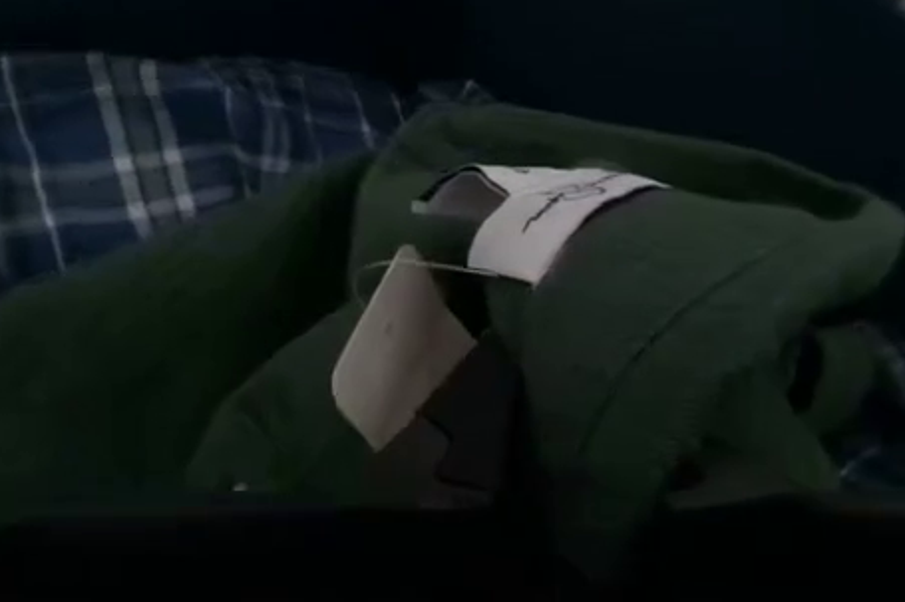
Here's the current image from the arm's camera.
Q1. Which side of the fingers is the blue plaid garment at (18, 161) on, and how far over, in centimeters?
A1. left 16.2 cm

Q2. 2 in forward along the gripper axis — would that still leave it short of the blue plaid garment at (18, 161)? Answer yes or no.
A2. yes

